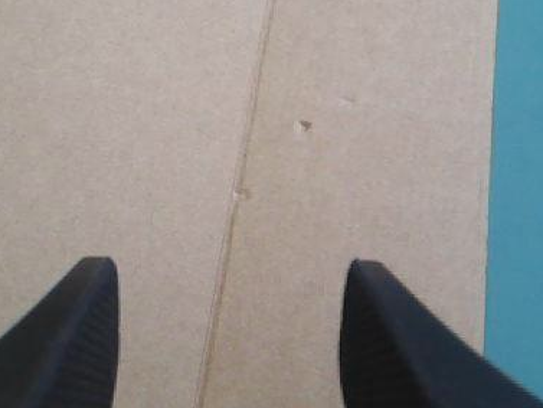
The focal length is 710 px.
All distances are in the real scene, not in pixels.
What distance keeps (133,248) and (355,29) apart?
0.136m

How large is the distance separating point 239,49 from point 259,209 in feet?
0.246

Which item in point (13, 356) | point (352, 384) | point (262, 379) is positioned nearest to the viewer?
point (13, 356)

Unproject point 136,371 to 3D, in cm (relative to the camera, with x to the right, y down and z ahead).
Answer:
(-5.1, 6.3, 27.5)

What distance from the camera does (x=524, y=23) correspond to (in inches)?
12.18

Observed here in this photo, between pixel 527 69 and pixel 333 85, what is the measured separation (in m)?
0.080

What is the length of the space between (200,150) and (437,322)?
0.211 metres

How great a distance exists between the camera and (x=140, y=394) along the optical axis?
273 mm

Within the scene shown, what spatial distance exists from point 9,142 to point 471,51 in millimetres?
202

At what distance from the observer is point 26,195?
0.958 ft

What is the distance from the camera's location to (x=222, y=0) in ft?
1.056

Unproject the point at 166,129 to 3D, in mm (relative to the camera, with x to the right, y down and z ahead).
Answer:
(-46, -32, 305)

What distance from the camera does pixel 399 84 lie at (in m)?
0.306

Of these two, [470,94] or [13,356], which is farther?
[470,94]

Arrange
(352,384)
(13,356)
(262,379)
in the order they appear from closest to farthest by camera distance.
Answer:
(13,356) < (352,384) < (262,379)

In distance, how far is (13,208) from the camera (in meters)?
0.290

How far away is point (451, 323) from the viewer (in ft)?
0.914

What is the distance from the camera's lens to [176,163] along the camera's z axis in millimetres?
299

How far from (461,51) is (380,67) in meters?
0.035

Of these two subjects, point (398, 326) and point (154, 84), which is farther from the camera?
point (154, 84)

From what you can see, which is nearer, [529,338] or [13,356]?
[13,356]

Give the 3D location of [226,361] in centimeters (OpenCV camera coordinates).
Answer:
(-1.7, 5.9, 27.7)

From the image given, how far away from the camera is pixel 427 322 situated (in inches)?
3.98
